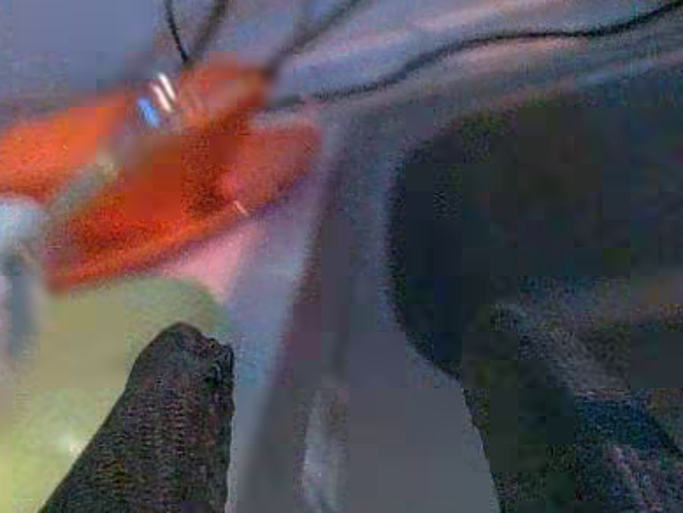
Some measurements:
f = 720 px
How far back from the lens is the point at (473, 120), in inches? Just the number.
17.5
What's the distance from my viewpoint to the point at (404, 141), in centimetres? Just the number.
42.3
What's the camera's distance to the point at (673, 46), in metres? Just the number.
0.455
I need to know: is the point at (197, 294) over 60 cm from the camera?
Nope
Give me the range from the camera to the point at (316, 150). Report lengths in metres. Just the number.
0.437
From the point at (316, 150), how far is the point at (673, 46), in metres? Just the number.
0.229
